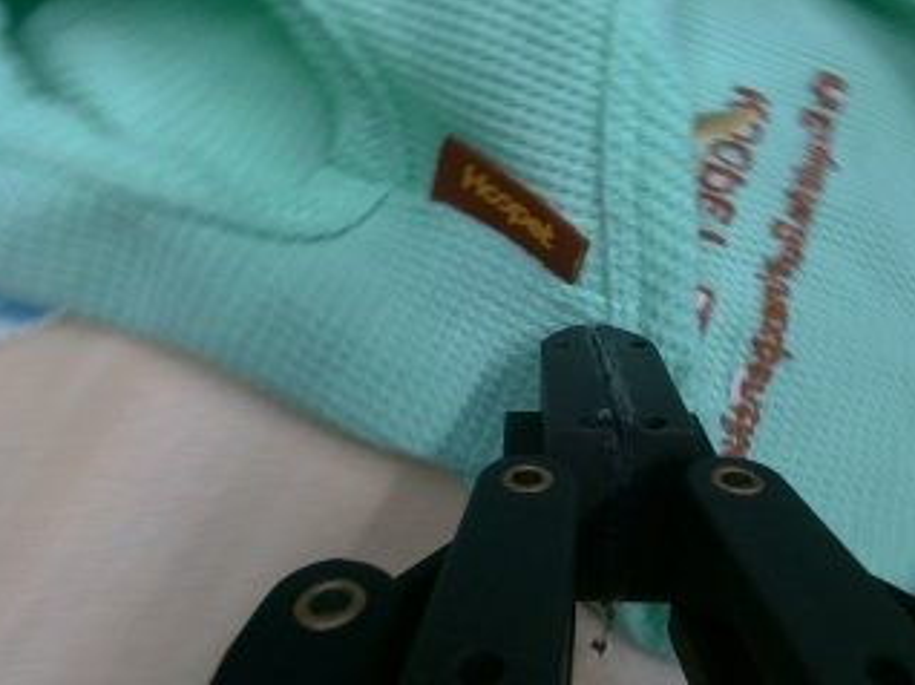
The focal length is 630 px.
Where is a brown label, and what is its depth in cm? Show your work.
Pixel: (510, 208)
Edge pixels: (437, 163), (584, 255)
Size in the image = √((584 − 437)² + (255 − 163)²) = 173 px
Real size ≈ 3.0 cm
Distance from the camera = focal length × real size ÷ size in the image = 630 × 3.0 ÷ 173 = 10.9 cm
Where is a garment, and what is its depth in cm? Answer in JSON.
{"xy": [792, 283], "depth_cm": 11.1}
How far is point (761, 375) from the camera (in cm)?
10.2
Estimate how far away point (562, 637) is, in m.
0.051
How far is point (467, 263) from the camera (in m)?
0.103
